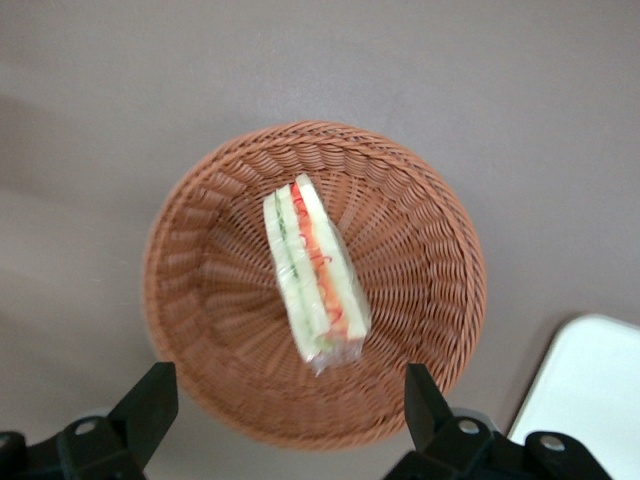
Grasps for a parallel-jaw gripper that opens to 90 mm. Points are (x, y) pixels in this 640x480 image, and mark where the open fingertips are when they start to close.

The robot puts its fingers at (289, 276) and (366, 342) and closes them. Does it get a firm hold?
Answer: No

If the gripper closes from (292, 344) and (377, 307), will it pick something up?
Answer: Yes

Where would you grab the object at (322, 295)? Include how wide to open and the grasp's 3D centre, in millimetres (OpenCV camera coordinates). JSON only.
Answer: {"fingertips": [[268, 320], [377, 277]], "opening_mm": 85, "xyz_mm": [0, 39, 279]}

